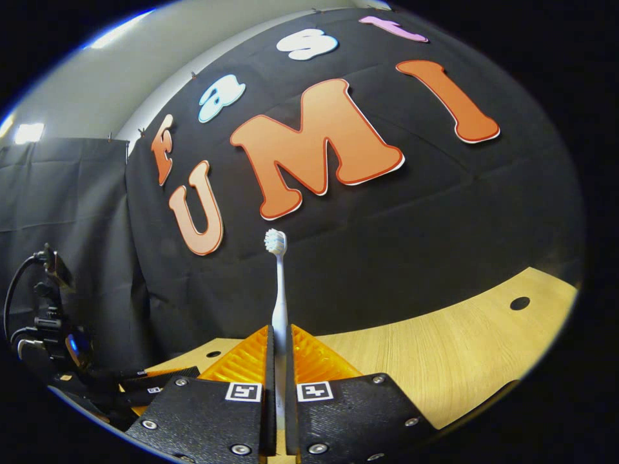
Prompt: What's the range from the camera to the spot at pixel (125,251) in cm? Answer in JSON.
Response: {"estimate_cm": 73}

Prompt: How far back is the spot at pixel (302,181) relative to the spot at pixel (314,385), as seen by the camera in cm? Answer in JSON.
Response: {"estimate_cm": 44}

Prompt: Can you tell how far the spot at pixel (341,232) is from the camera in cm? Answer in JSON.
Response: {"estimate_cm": 49}

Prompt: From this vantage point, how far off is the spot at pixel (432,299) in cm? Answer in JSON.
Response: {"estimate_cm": 43}

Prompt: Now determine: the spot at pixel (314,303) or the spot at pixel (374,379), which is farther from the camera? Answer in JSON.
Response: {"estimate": "spot at pixel (314,303)"}

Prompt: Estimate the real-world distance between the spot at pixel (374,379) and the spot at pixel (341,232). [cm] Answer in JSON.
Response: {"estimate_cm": 43}

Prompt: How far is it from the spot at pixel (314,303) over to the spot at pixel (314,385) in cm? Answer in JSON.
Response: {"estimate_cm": 49}

